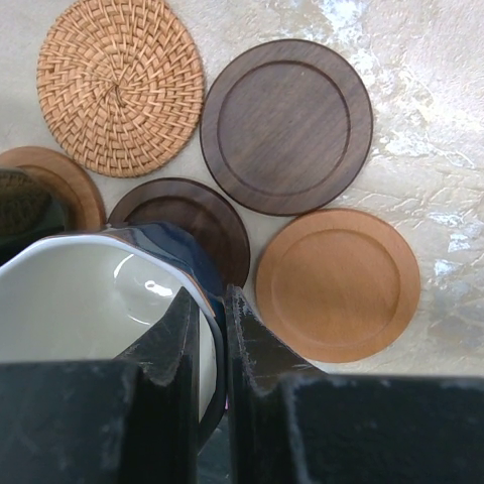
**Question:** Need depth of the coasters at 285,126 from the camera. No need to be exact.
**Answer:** 21 cm.

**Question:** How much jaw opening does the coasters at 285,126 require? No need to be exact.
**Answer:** 9 cm.

